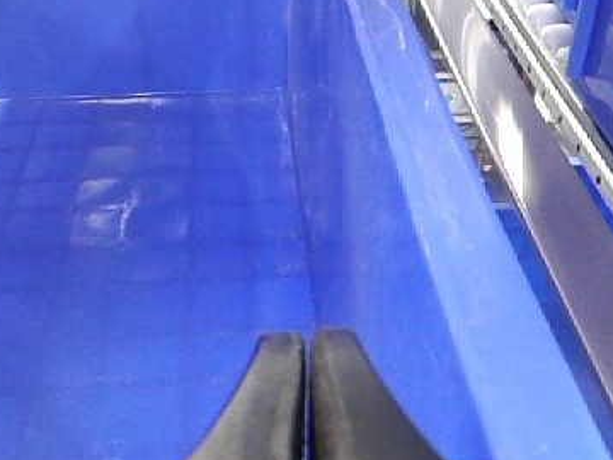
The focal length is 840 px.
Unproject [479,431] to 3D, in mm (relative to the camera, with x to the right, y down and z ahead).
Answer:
(27, 32, 137)

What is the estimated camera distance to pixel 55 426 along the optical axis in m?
0.339

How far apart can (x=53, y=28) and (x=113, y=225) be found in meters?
0.150

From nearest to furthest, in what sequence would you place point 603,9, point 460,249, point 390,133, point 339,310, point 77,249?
point 460,249, point 390,133, point 339,310, point 77,249, point 603,9

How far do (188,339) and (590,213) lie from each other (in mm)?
204

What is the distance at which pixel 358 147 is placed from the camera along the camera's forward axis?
0.828 feet

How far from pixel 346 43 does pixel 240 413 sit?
0.200 meters

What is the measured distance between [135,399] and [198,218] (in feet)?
0.402

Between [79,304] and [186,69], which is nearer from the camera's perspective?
[79,304]

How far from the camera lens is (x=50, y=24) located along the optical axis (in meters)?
0.510

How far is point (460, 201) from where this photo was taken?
0.184 metres

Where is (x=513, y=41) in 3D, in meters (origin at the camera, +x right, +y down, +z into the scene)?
(0.166, -0.151, 0.672)

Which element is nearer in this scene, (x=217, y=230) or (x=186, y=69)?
(x=217, y=230)

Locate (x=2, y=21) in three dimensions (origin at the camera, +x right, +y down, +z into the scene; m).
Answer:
(-0.185, -0.127, 0.507)

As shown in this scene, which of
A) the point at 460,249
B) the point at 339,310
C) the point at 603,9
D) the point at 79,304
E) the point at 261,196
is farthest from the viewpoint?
the point at 603,9

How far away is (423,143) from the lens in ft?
0.663

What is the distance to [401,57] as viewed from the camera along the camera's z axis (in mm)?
239

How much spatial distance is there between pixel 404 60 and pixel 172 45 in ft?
1.041

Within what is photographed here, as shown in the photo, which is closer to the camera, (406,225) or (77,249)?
(406,225)

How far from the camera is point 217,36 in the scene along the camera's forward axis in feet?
1.719

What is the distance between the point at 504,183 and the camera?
18.12 inches

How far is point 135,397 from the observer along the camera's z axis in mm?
352

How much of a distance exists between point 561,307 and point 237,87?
0.842ft
